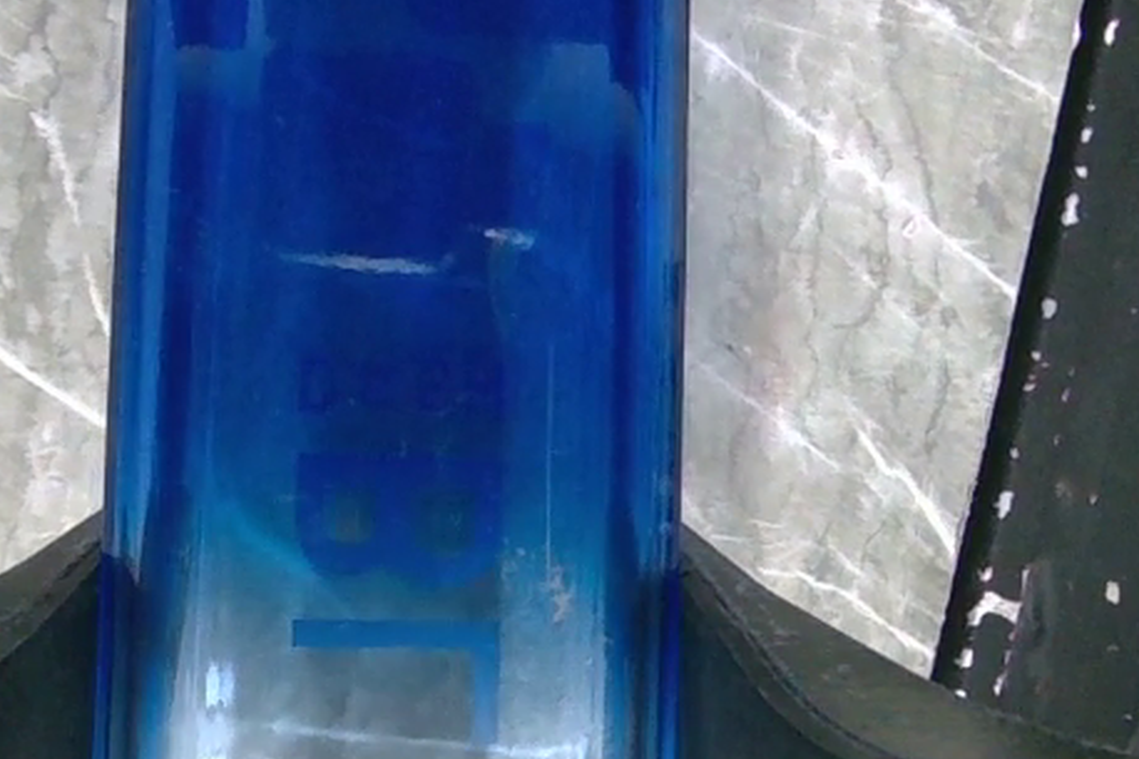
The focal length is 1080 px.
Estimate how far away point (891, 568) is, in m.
0.21
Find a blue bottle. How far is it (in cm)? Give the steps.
Pixel: (399, 337)
Endpoints: (112, 381), (679, 394)
Size in pixels = sqrt((679 - 112)**2 + (394 - 381)**2) = 567 px
Real size ~ 5.9 cm
Distance from the camera = focal length * real size / size in pixels = 1080 * 5.9 / 567 = 11.2 cm
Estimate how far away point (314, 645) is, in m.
0.11
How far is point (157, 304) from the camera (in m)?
0.11
